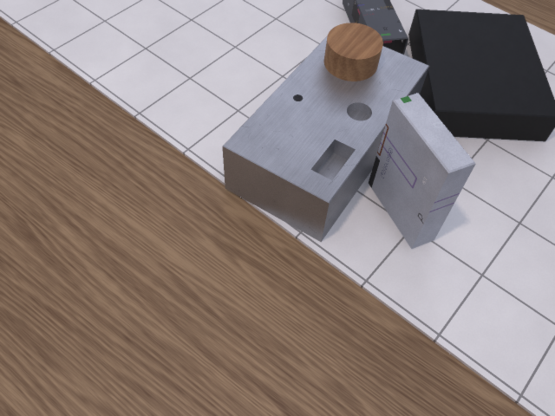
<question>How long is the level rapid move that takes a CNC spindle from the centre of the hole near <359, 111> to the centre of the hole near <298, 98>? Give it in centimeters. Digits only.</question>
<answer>4.0</answer>
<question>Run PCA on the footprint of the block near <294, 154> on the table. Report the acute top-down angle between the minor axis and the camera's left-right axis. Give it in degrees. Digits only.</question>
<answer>30</answer>
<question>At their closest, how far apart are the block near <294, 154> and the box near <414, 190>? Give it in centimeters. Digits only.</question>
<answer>0.3</answer>
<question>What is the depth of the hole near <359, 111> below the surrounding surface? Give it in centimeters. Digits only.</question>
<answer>0.7</answer>
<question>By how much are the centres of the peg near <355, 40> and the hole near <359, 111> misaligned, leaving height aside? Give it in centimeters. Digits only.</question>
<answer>4.6</answer>
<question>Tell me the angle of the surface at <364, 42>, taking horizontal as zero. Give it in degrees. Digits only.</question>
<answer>0</answer>
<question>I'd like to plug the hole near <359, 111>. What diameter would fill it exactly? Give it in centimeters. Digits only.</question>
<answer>1.6</answer>
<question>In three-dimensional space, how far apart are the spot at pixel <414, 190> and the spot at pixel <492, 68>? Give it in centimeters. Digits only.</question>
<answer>14.9</answer>
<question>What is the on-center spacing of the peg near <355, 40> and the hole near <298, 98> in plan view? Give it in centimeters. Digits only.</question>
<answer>5.1</answer>
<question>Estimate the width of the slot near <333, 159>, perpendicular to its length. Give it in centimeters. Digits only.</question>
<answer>1.4</answer>
